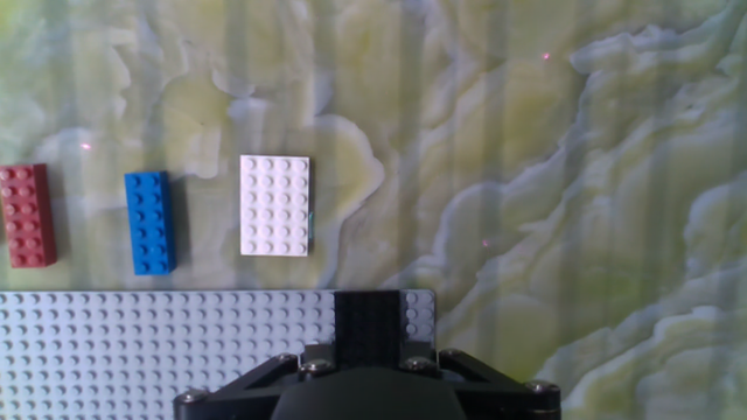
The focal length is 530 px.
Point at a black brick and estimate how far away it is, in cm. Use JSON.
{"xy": [368, 324], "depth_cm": 24.2}
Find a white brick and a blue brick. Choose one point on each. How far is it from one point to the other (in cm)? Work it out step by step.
White brick: at (277, 204), depth ≈ 24.8 cm
Blue brick: at (148, 222), depth ≈ 24.2 cm
Offset across the image ≈ 5.8 cm
Depth offset = 24.8 - 24.2 = 0.6 cm
Total distance = sqrt(offset across the image^2 + depth offset^2) = sqrt(5.8^2 + 0.6^2) = 5.8 cm
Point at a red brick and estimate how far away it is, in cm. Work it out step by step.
Position in the image: (25, 215)
Edge pixels: (21, 164), (33, 266)
Size in pixels = sqrt((33 - 21)^2 + (266 - 164)^2) = 103 px
Real size ≈ 4.7 cm
Depth = focal length * real size / size in pixels = 530 * 4.7 / 103 = 24.2 cm
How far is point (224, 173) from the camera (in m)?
0.250
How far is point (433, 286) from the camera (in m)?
0.260
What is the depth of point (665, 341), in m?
0.267
